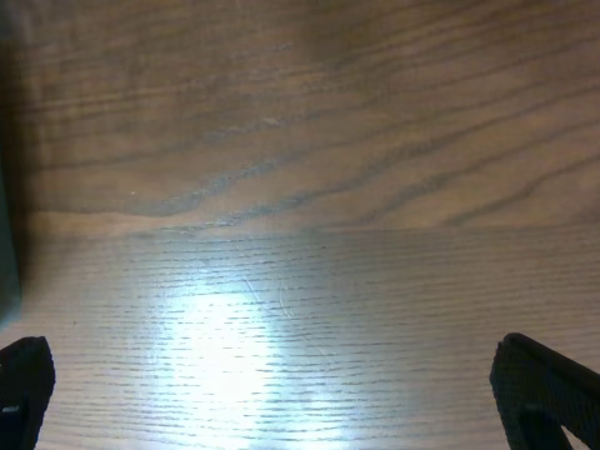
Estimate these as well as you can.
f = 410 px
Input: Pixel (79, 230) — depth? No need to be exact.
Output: 253 millimetres
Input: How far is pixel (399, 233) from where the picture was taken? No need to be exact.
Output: 233 millimetres
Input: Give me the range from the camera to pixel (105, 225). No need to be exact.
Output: 250 millimetres
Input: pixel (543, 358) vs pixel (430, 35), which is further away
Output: pixel (430, 35)
